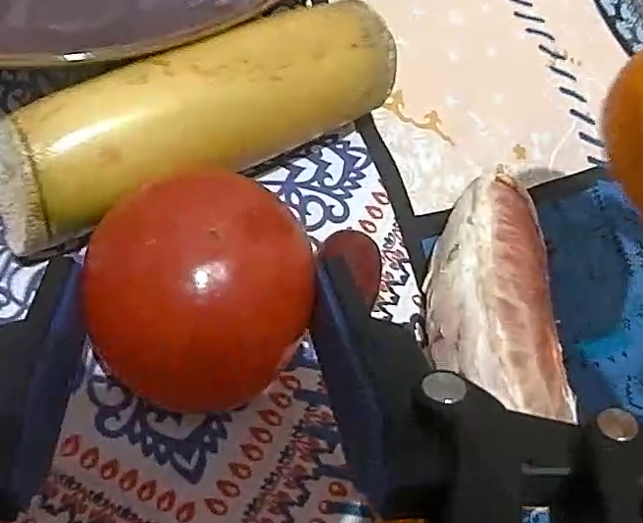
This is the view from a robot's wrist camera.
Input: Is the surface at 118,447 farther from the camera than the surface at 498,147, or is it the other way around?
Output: the surface at 498,147
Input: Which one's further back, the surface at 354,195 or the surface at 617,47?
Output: It would be the surface at 617,47.
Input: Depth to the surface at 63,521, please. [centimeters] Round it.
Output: The surface at 63,521 sits about 12 cm away.
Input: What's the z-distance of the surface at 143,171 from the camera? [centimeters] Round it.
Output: Close to 13 cm.
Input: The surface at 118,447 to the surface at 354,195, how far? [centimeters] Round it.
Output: Approximately 9 cm.
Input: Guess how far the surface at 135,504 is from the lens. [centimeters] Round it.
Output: About 13 cm.
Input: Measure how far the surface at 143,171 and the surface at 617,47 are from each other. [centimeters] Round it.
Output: Around 24 cm.
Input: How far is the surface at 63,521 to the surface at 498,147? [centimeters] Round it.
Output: Looks like 17 cm.
